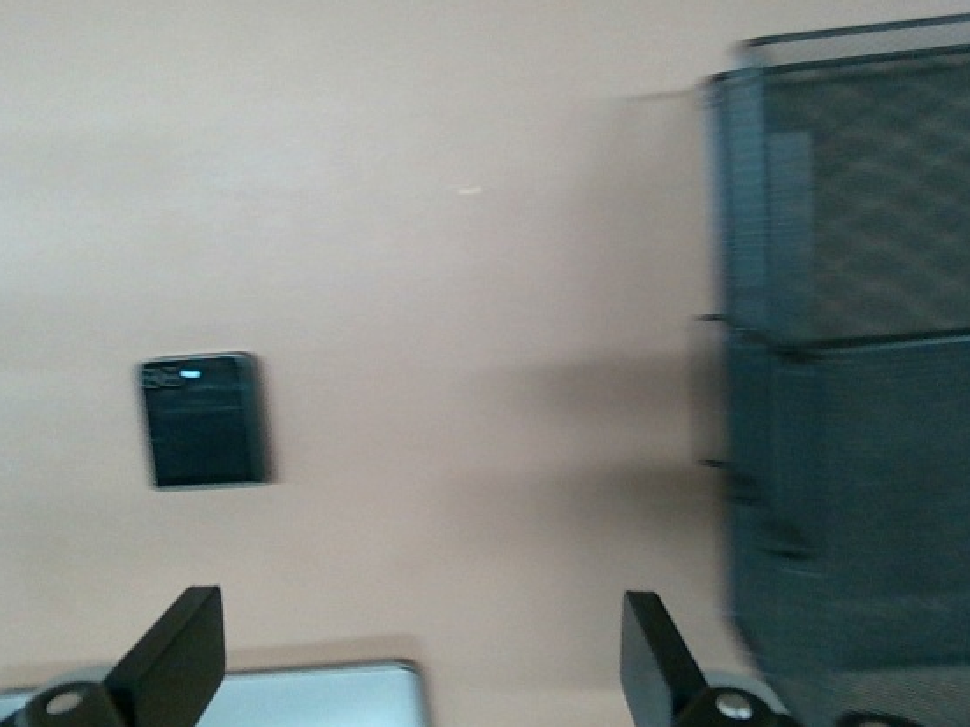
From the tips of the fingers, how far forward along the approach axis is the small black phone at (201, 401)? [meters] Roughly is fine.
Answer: approximately 0.27 meters
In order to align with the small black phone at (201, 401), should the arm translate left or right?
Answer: left
